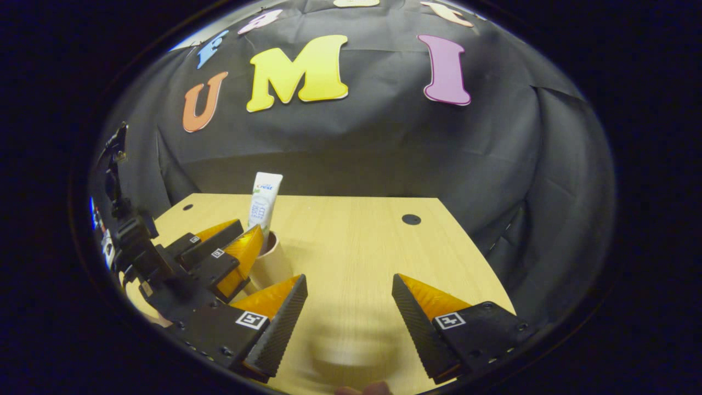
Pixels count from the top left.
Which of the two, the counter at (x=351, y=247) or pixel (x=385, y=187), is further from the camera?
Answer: That's pixel (x=385, y=187).
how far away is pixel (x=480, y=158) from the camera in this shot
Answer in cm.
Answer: 44.9 cm from the camera.
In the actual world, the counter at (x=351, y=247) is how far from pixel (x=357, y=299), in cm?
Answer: 13.1 cm or so.
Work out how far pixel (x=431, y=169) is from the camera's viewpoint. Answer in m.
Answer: I'd say 0.499 m.
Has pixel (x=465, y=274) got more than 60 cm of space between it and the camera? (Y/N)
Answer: N.
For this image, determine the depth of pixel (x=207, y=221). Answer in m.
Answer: Close to 0.412 m.
